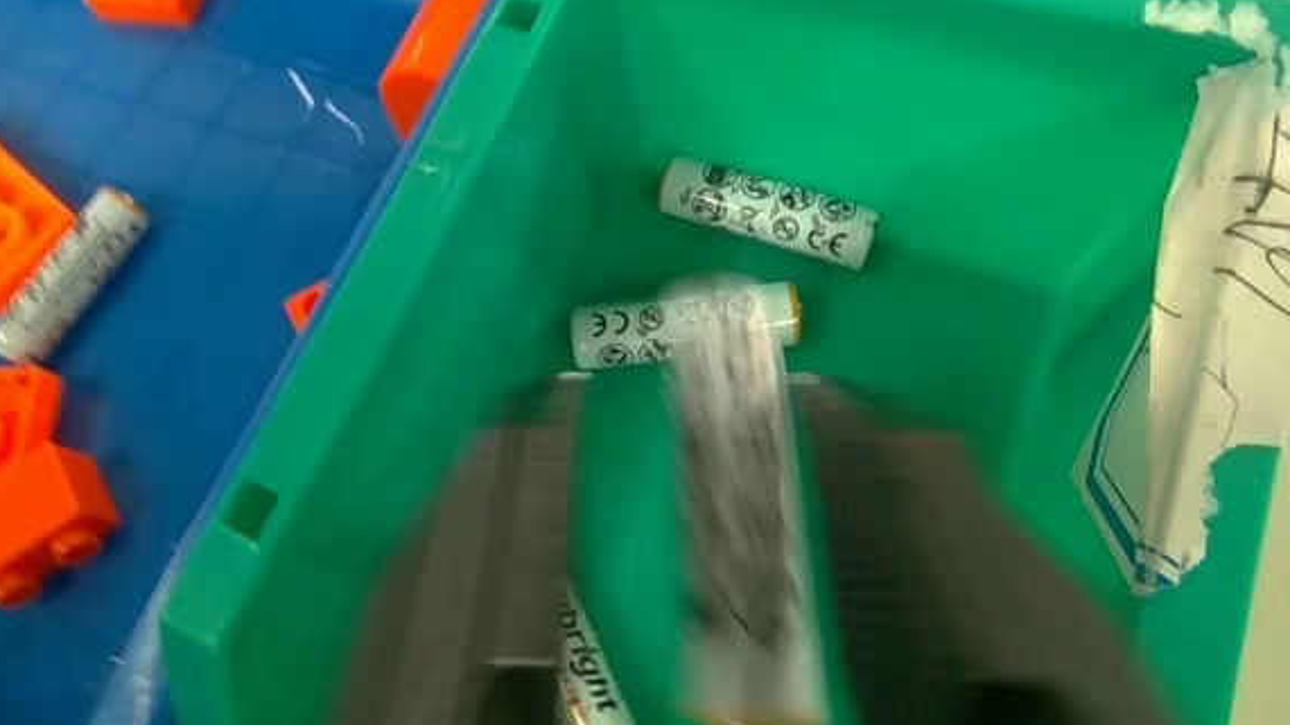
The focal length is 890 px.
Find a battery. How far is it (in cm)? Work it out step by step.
Location: (776, 213)
Edges: (662, 179), (870, 241)
Span in pixels = sqrt((870 - 662)^2 + (241 - 179)^2) = 217 px
Physical span ≈ 4.9 cm
Depth = focal length * physical span / span in pixels = 890 * 4.9 / 217 = 20.1 cm
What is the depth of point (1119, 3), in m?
0.131
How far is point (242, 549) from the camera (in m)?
0.115
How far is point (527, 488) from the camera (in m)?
0.071
